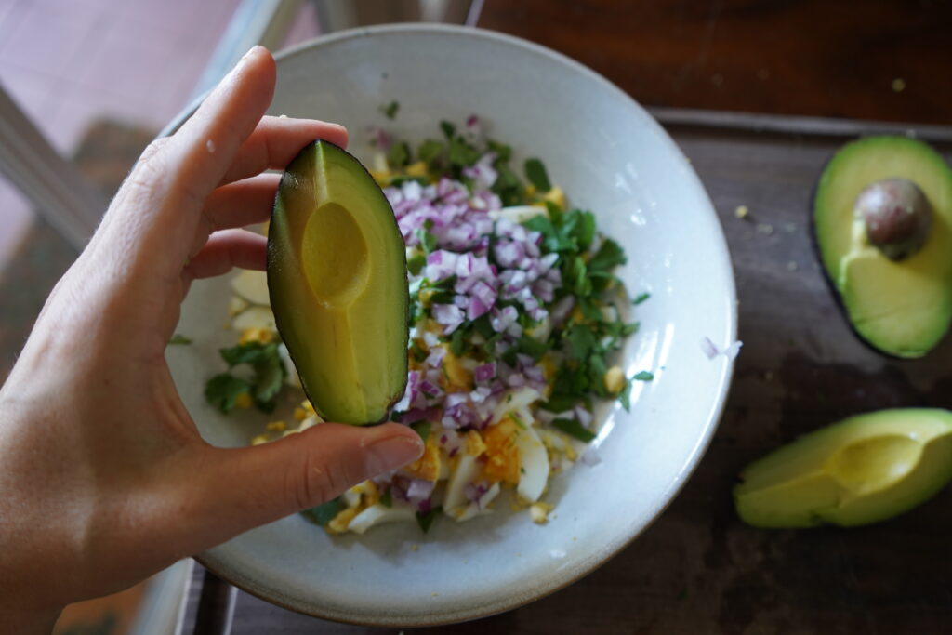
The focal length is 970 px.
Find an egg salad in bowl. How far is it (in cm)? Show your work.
Pixel: (469, 335)
Endpoints: (358, 533), (545, 167)
Apparent size = √((545 − 358)² + (533 − 167)²) = 411 px
True size ≈ 18.3 cm
Distance = focal length × true size ÷ apparent size = 970 × 18.3 ÷ 411 = 43.2 cm
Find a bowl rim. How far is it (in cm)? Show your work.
Pixel: (694, 451)
Endpoints: (480, 618), (509, 37)
Apparent size = √((509 − 480)² + (618 − 37)²) = 582 px
True size ≈ 23.1 cm
Distance = focal length × true size ÷ apparent size = 970 × 23.1 ÷ 582 = 38.5 cm
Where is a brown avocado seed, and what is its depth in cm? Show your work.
Pixel: (895, 216)
Endpoints: (878, 181), (913, 253)
Apparent size = √((913 − 878)² + (253 − 181)²) = 80 px
True size ≈ 3.8 cm
Distance = focal length × true size ÷ apparent size = 970 × 3.8 ÷ 80 = 46.1 cm
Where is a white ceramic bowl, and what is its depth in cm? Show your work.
Pixel: (664, 344)
Endpoints: (444, 620), (554, 53)
Apparent size = √((554 − 444)² + (620 − 53)²) = 578 px
True size ≈ 25.4 cm
Distance = focal length × true size ÷ apparent size = 970 × 25.4 ÷ 578 = 42.6 cm
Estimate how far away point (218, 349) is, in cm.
43.7
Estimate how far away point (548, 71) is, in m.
0.460
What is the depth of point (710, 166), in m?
0.511
